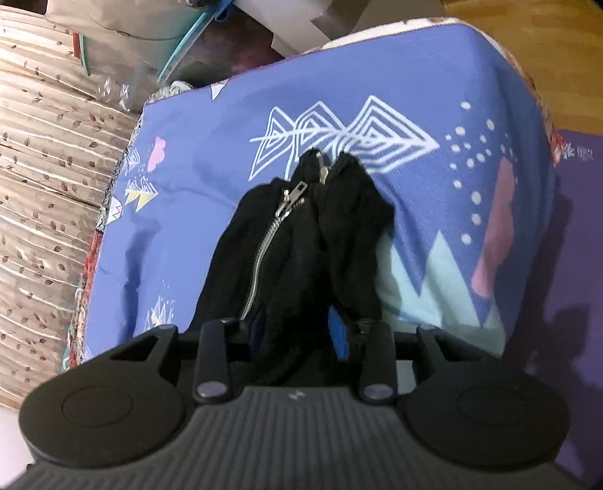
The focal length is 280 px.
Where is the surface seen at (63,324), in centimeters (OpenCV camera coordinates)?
(-110.4, 37.1, 93.0)

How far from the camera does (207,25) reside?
0.343 m

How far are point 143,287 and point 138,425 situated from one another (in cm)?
44.2

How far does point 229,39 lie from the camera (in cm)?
37.8

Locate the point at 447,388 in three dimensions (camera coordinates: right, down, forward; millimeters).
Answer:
(35, 34, 53)

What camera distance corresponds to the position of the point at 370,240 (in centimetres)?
14.2

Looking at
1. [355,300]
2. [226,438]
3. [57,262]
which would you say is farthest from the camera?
[57,262]

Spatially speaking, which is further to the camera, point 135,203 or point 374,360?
point 135,203

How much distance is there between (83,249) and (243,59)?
3.556 ft

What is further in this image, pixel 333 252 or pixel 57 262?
pixel 57 262

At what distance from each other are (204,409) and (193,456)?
1.3cm

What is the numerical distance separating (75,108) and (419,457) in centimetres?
126.5

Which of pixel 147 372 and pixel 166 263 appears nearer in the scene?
pixel 147 372

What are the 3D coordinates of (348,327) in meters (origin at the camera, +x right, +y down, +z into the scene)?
(0.018, 0.030, 0.098)

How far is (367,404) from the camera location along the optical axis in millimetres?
53

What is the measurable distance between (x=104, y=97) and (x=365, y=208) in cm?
115.1

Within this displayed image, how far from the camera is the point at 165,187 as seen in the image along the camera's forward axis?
1.353 feet

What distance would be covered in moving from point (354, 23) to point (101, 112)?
101.6 cm

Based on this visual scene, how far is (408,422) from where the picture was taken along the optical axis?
0.148 ft

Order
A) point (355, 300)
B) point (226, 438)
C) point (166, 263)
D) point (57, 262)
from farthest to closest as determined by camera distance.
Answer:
point (57, 262) > point (166, 263) > point (355, 300) > point (226, 438)

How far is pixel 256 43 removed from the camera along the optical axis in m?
0.395

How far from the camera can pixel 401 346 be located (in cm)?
8.6

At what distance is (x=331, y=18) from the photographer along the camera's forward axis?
0.287 metres
